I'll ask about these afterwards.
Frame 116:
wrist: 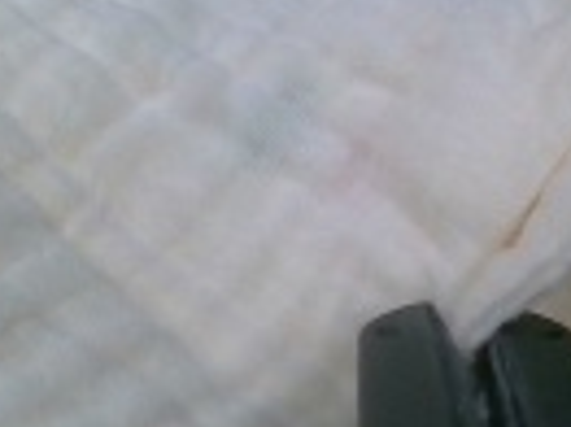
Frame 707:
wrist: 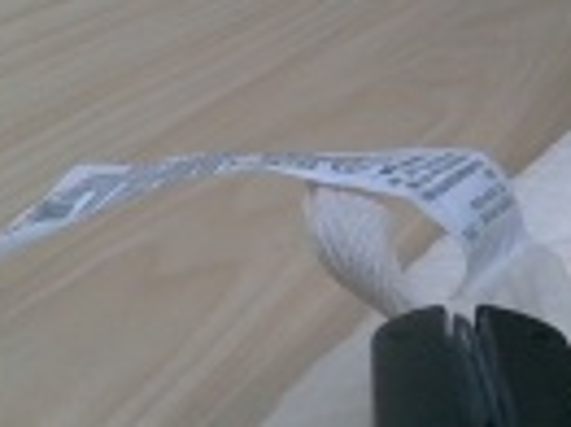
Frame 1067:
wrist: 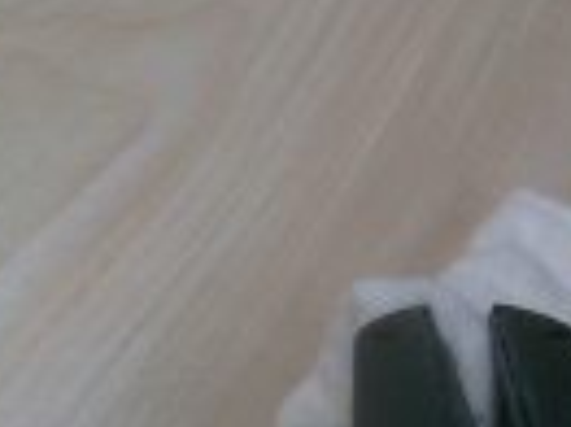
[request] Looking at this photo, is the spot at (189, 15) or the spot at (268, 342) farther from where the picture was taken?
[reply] spot at (189, 15)
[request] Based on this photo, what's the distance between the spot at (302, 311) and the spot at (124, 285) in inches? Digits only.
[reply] 1.0
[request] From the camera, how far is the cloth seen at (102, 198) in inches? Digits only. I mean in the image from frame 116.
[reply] 4.3
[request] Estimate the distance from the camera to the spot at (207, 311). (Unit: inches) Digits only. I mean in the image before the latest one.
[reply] 10.0
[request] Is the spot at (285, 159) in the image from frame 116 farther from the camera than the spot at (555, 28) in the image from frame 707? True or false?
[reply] false
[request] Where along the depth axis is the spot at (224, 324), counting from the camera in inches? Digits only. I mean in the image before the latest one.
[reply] 9.9
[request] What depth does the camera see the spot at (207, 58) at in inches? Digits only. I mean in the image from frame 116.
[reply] 5.0
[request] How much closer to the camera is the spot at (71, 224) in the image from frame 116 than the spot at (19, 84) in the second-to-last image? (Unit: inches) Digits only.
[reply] 8.5
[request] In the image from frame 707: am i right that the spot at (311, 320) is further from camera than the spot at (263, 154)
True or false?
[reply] false
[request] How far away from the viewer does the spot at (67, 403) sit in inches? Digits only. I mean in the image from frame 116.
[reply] 3.6
